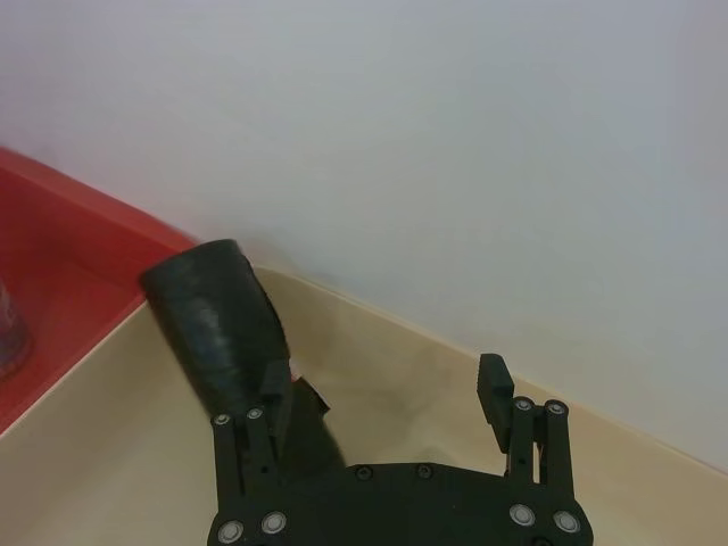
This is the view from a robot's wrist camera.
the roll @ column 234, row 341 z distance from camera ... 177 millimeters.
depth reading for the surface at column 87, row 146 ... 256 millimeters.
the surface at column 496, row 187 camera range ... 178 millimeters.
